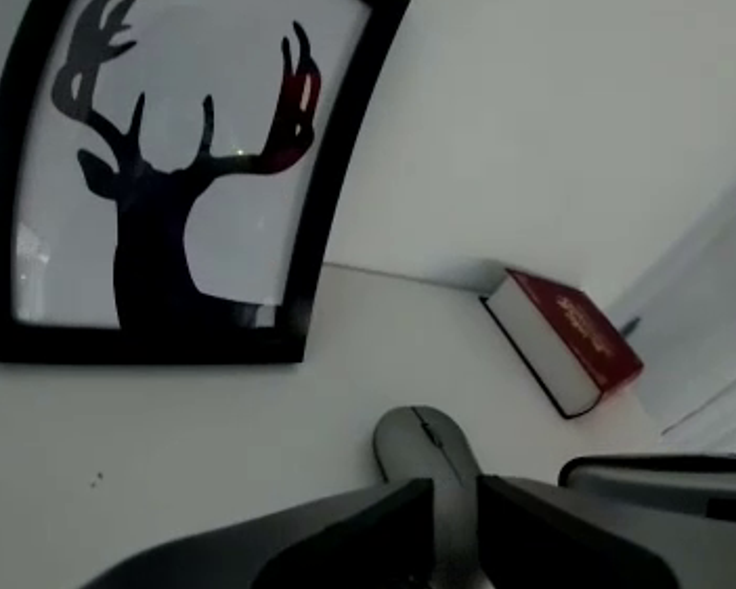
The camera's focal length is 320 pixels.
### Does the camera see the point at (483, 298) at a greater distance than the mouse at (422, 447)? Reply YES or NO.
YES.

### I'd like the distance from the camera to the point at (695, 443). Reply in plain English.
45.9 cm.

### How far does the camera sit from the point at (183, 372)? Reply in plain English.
Its depth is about 14.6 cm.

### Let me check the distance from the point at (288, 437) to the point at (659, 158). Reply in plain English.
Roughly 48.5 cm in a straight line.

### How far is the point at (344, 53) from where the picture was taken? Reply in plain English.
13.4 cm from the camera.

